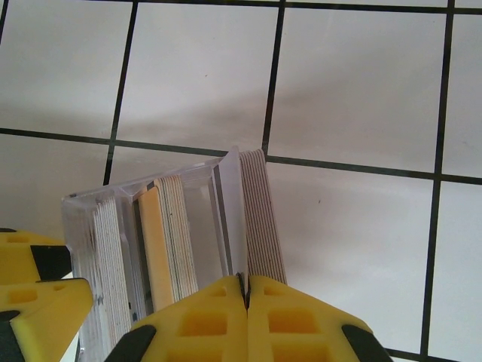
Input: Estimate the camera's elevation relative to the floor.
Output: ~18.0 centimetres
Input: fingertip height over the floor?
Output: ~8.5 centimetres
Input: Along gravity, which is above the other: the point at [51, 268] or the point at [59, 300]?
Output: the point at [59, 300]
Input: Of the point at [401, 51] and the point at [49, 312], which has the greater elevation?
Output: the point at [49, 312]
